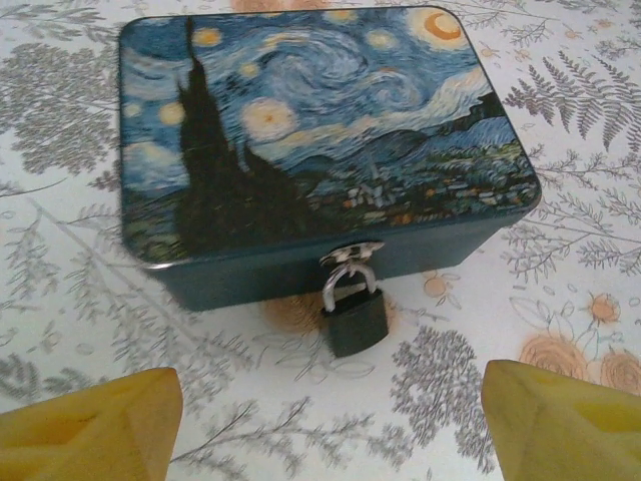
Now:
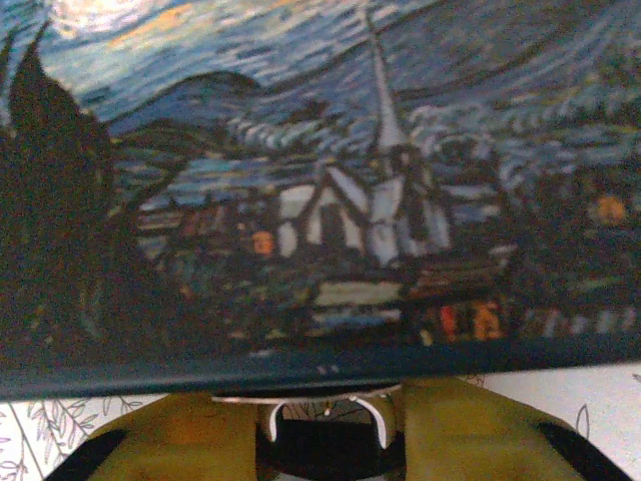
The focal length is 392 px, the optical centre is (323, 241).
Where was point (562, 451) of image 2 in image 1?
on the gripper
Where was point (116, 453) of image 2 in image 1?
on the gripper
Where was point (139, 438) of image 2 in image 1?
on the gripper
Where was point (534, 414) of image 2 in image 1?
on the gripper
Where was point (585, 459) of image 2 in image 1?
on the gripper
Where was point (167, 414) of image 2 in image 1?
on the gripper
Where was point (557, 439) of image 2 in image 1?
on the gripper
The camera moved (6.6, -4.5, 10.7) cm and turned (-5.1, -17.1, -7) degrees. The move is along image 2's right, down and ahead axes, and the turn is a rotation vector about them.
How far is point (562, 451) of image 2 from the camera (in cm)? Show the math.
Same point in image 1: it moves with the camera, so can't triangulate
Depth ≈ 5.6 cm
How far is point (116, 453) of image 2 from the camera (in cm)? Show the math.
Same point in image 1: it moves with the camera, so can't triangulate
Depth ≈ 5.8 cm
